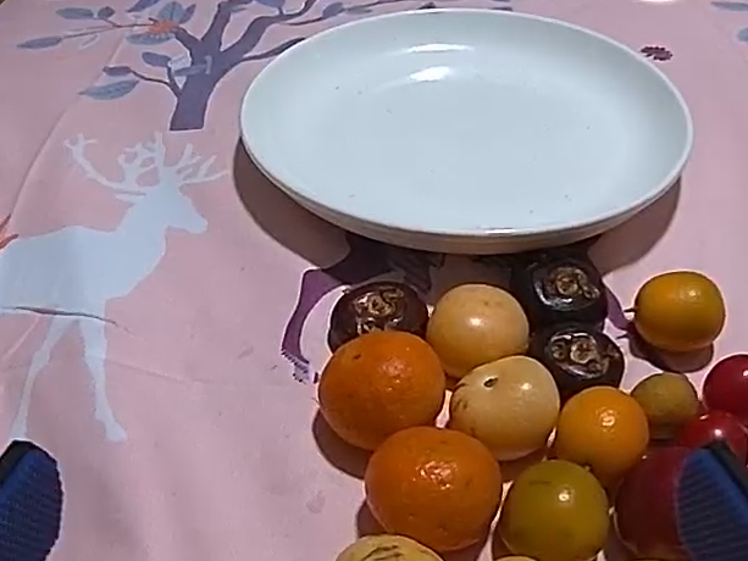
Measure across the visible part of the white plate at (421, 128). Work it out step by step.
True size ≈ 25.3 cm
Edge pixels: (240, 120), (691, 141)
Size in pixels = √((691 - 240)² + (141 - 120)²) = 451 px
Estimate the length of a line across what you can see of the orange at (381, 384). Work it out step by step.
True size ≈ 4.7 cm
Edge pixels: (321, 413), (438, 358)
Size in pixels = √((438 - 321)² + (413 - 358)²) = 129 px
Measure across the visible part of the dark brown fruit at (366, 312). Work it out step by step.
True size ≈ 4.0 cm
Edge pixels: (330, 318), (424, 303)
Size in pixels = √((424 - 330)² + (318 - 303)²) = 95 px
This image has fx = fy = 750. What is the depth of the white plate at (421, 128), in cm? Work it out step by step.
Distance from the camera = focal length · true size / size in pixels = 750 · 25.3 / 451 = 42.1 cm
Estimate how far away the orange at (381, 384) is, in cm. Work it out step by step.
Distance from the camera = focal length · true size / size in pixels = 750 · 4.7 / 129 = 27.3 cm
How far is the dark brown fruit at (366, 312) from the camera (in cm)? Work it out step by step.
Distance from the camera = focal length · true size / size in pixels = 750 · 4.0 / 95 = 31.6 cm
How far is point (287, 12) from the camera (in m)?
0.626
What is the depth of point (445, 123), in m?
0.455
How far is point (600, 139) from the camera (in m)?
0.434
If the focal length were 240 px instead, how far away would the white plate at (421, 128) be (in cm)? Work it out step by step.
Distance from the camera = focal length · true size / size in pixels = 240 · 25.3 / 451 = 13.5 cm
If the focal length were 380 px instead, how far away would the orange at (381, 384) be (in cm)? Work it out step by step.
Distance from the camera = focal length · true size / size in pixels = 380 · 4.7 / 129 = 13.8 cm
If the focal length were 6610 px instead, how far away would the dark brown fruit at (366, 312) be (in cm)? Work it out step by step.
Distance from the camera = focal length · true size / size in pixels = 6610 · 4.0 / 95 = 278.3 cm
